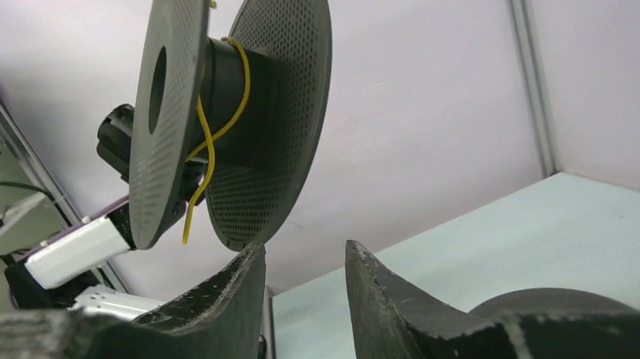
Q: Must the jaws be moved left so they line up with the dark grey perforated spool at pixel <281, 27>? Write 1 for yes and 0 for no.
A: 1
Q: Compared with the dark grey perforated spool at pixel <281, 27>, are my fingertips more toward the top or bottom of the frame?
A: Bottom
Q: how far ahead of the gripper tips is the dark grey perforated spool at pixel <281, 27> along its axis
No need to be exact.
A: About 15 centimeters
